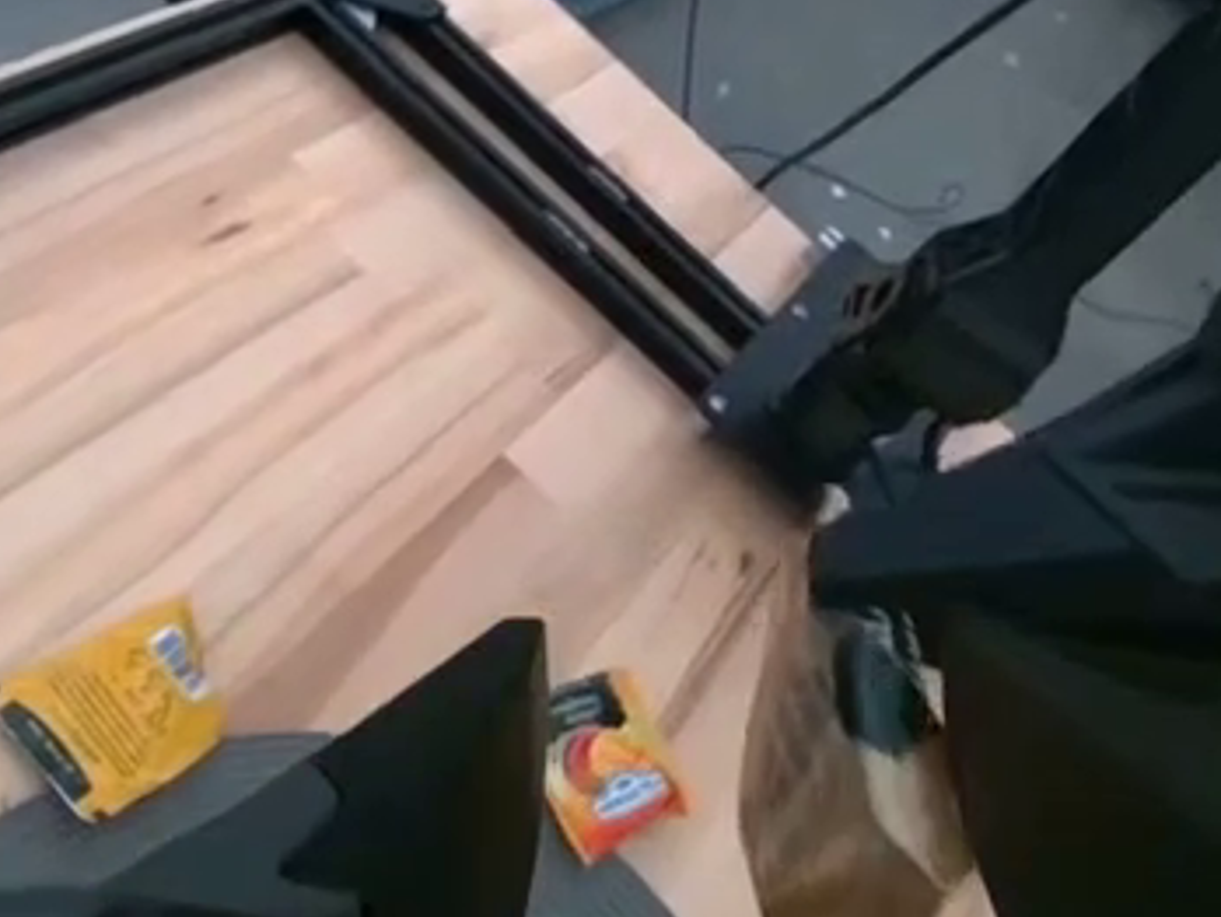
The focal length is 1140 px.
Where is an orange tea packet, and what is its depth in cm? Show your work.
Position in the image: (613, 782)
Edges: (566, 687), (633, 830)
Size in the image = √((633 − 566)² + (830 − 687)²) = 158 px
Real size ≈ 6.8 cm
Depth = focal length × real size ÷ size in the image = 1140 × 6.8 ÷ 158 = 49.1 cm
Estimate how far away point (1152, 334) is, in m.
2.801
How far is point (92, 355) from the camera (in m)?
0.470
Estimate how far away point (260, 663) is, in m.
0.441
